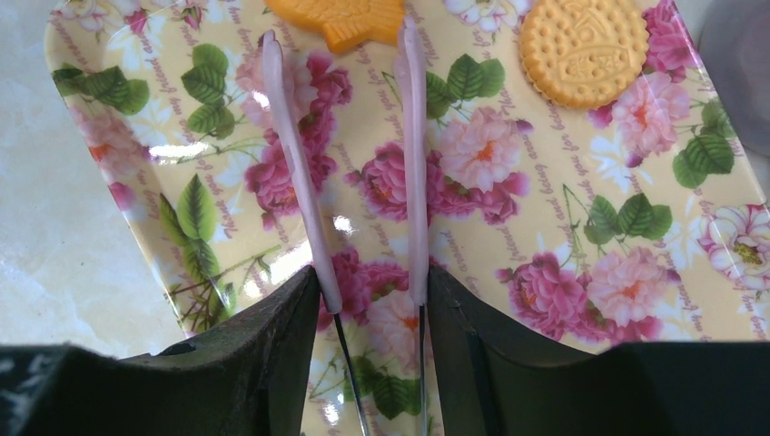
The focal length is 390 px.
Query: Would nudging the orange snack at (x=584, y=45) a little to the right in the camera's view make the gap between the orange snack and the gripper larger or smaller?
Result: larger
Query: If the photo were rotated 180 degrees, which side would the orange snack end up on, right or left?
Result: left
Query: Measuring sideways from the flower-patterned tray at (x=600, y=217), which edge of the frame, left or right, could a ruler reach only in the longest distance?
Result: left
